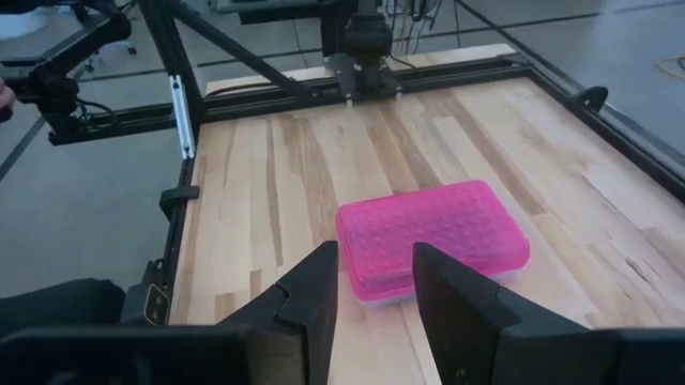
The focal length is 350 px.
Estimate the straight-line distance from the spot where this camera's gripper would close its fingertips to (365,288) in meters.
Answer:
0.277

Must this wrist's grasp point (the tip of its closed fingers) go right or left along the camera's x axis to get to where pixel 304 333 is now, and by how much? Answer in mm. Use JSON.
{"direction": "left", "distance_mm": 17}

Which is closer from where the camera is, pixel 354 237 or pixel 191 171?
pixel 354 237

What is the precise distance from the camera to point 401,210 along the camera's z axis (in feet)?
1.429

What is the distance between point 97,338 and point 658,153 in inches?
29.76

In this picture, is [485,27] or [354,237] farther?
[485,27]

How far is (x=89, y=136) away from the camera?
687 mm

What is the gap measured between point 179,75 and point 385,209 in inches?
18.42

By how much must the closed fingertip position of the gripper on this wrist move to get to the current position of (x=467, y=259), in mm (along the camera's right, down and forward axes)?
(126, 52, 274)

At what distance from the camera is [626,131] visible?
605mm

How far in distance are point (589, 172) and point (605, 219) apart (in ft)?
0.334

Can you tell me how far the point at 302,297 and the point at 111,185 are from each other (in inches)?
87.89

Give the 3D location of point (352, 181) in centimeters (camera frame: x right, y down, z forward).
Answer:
(1.4, -2.4, 56.8)

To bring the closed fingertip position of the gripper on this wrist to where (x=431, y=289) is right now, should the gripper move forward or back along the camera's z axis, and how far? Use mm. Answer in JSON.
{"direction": "back", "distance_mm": 21}

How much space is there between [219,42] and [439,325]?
649 millimetres

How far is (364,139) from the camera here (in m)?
0.646

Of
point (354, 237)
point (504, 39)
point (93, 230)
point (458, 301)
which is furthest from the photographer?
point (504, 39)

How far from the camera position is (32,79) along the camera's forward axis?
581mm

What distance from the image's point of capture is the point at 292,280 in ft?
0.251

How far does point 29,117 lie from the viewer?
247.3 cm

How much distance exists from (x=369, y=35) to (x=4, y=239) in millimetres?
2048

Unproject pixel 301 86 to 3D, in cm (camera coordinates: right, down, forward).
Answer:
(-8.8, -22.7, 71.7)

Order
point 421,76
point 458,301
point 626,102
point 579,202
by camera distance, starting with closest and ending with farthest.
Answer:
point 458,301 → point 579,202 → point 421,76 → point 626,102

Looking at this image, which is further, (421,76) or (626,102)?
(626,102)

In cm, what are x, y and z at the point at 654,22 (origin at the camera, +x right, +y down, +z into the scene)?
(278.8, -155.2, 309.0)

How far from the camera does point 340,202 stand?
53.6cm

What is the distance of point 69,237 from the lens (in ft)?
5.411
